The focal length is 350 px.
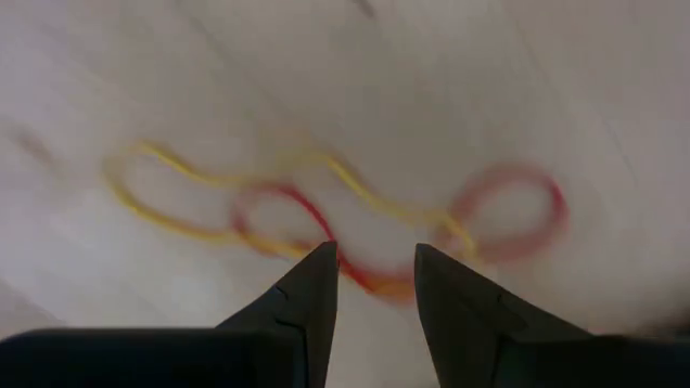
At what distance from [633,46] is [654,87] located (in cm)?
1.7

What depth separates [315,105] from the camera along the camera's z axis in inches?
4.75

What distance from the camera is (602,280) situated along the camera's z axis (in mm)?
148

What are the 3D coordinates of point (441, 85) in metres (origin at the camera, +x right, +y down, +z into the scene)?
(0.032, -0.036, 0.116)

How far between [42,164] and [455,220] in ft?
0.529

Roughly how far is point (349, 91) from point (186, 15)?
0.057 m

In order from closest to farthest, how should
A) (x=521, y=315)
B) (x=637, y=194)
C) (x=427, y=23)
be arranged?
(x=521, y=315)
(x=427, y=23)
(x=637, y=194)

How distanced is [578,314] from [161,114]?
19.2 centimetres

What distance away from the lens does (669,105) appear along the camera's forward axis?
4.57 inches

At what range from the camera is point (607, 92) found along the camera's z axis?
0.378 ft

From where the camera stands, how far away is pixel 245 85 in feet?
0.389

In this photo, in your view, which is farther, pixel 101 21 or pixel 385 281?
pixel 385 281

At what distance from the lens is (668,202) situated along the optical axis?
5.15 inches

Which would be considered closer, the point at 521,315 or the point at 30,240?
the point at 521,315

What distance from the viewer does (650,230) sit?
0.447ft

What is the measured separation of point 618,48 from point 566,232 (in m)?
0.068

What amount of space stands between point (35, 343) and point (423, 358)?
0.167 meters

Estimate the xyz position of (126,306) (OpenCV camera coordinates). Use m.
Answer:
(-0.103, 0.053, 0.165)

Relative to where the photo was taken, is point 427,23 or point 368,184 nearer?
point 427,23

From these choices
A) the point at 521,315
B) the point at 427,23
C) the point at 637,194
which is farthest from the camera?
the point at 637,194

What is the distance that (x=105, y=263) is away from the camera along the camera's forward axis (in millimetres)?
154

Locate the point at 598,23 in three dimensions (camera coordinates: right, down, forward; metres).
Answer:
(0.078, -0.052, 0.107)

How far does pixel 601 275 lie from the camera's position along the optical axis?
0.146m
